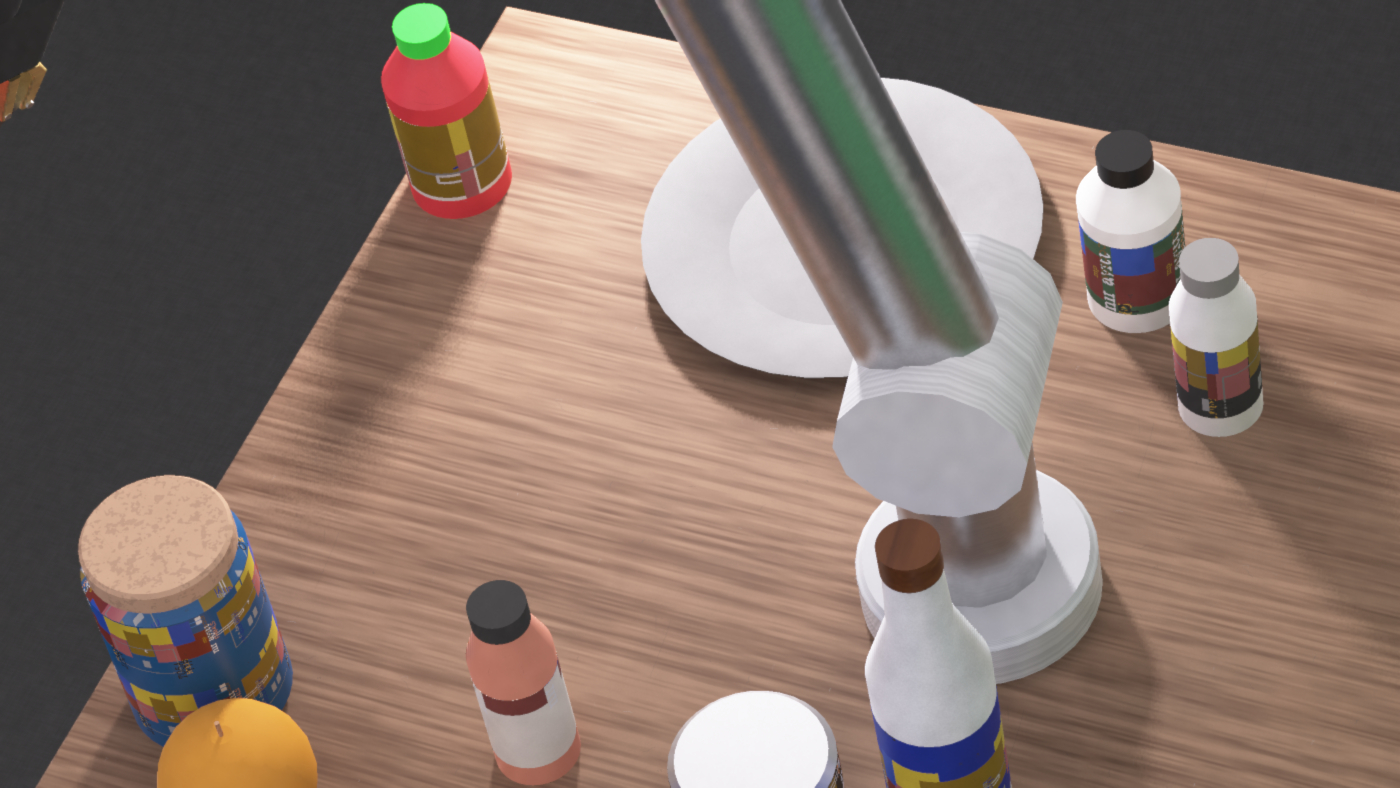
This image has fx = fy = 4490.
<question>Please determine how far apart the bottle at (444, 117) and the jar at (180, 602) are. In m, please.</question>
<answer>0.38</answer>
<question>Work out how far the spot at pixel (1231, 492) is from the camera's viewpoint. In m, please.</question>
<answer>2.33</answer>
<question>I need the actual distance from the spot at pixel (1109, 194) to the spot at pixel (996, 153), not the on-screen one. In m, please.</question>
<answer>0.15</answer>
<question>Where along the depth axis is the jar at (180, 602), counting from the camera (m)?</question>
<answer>2.22</answer>
